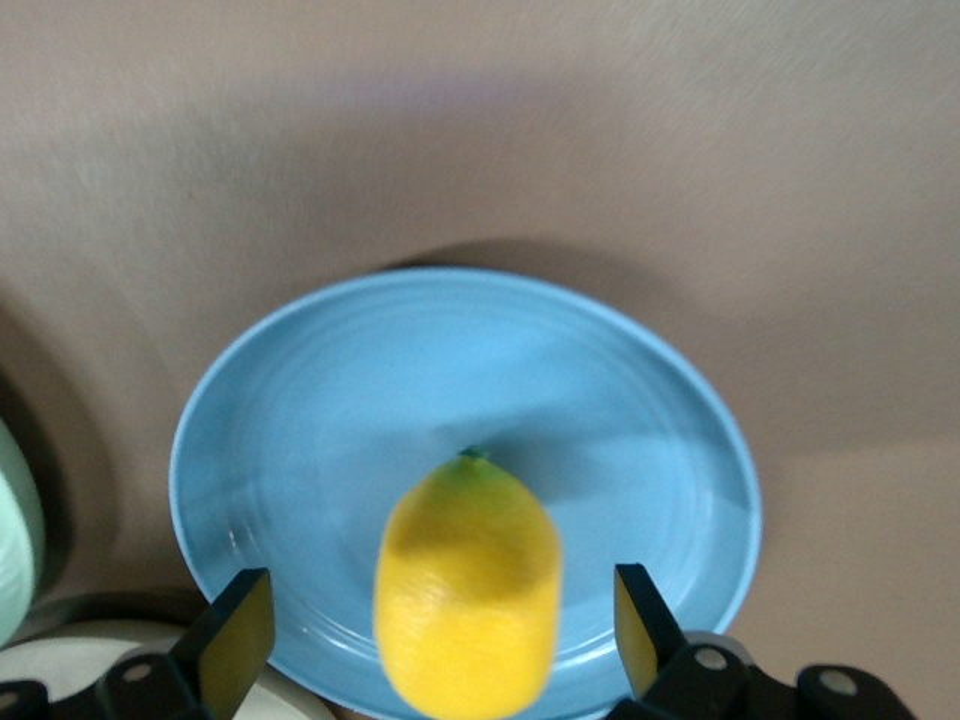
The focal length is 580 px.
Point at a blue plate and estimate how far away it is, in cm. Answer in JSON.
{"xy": [381, 374], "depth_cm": 19.5}
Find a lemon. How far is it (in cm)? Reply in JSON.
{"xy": [471, 558], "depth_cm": 16.5}
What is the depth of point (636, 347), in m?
0.175
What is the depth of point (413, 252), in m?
0.187
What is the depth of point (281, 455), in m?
0.211
